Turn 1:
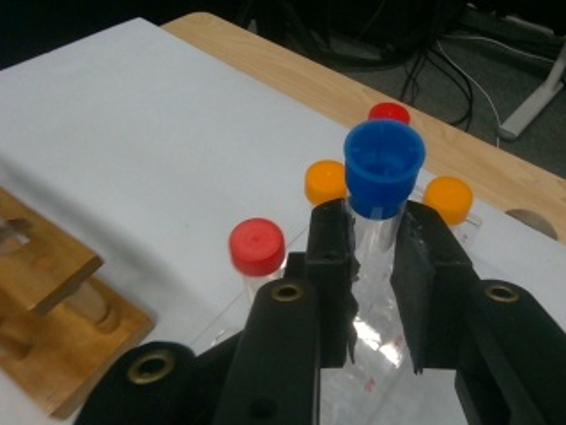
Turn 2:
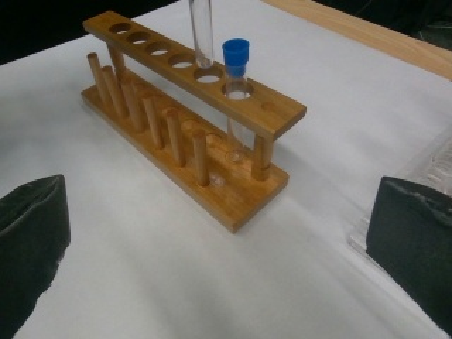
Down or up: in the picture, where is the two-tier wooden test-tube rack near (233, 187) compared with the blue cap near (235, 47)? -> Down
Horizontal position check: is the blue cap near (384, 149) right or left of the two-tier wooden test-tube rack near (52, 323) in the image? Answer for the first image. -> Right
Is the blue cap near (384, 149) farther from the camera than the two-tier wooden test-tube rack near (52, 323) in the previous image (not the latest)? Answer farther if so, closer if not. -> Closer
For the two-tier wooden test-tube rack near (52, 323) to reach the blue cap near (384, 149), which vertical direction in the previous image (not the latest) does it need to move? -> Up
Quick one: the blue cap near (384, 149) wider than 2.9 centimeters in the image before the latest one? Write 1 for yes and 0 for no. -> 0
